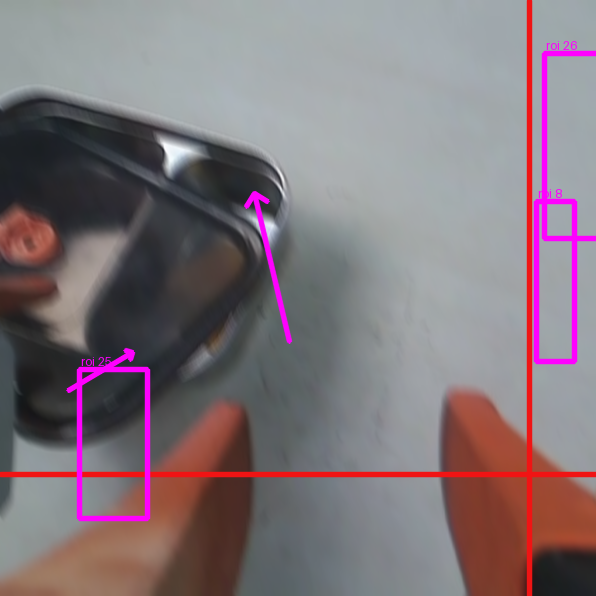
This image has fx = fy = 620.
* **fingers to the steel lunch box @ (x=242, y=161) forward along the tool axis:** 28.5 cm
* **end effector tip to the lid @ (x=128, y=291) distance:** 24.6 cm
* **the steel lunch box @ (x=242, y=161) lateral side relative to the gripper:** left
